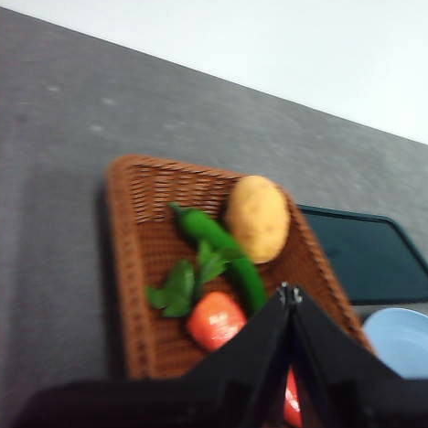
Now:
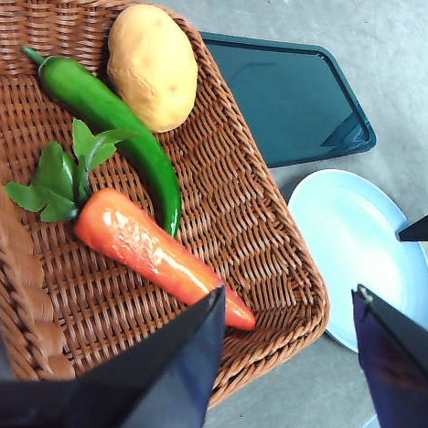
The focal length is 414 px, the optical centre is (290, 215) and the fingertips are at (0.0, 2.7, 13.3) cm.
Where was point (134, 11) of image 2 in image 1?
[249, 178]
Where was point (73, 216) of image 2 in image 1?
[187, 313]
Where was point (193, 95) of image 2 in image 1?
[284, 236]
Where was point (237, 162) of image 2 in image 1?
[316, 286]
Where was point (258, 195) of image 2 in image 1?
[334, 313]
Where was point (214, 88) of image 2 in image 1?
[300, 232]
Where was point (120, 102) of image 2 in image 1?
[230, 238]
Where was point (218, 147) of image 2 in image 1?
[301, 275]
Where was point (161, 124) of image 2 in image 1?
[258, 256]
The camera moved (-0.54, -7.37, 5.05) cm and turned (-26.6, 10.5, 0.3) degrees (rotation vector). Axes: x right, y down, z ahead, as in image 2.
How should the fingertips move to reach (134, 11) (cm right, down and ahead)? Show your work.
Same point in image 1: (249, 178)
Lens distortion: small
Corrected for the turn = (249, 178) rotated by (26.6, -10.5, -0.3) degrees = (153, -47)
Parallax in y = -47 − 11 = -58 px
Pixels from centre = -47 − 215 = -262 px
Depth = (focal length × move down − pixels from centre × move ahead) / parallax = (414 × (-7.37) − (-262) × 5.05) / (-58) = (-3051.18 − (-1323.1)) / (-58) = -1728.08 / (-58) = 29.8 cm
Right of the camera ≈ -11.1 cm
Down from the camera ≈ -14.6 cm
From the fingertips = (right, down, depth) − fingertips = (-11.1, -14.6, 29.8) − (0.0, 2.7, 13.3) = (-11.1, -17.3, 16.5) cm
Is that point where the fingertips would close? no
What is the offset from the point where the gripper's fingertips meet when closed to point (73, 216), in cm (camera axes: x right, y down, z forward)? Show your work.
Same point in image 1: (187, 313)
Lens distortion: small
Corrected for the turn = (187, 313) rotated by (26.6, -10.5, -0.3) degrees = (100, 117)
Parallax in y = 117 − 216 = -99 px
Pixels from centre = 117 − 215 = -98 px
Depth = (focal length × move down − pixels from centre × move ahead) / parallax = (414 × (-7.37) − (-98) × 5.05) / (-99) = (-3051.18 − (-494.9)) / (-99) = -2556.28 / (-99) = 25.8 cm
Right of the camera ≈ -13.3 cm
Down from the camera ≈ 0.1 cm
From the fingertips = (right, down, depth) − fingertips = (-13.3, 0.1, 25.8) − (0.0, 2.7, 13.3) = (-13.3, -2.6, 12.5) cm
Is that point where the fingertips would close? no
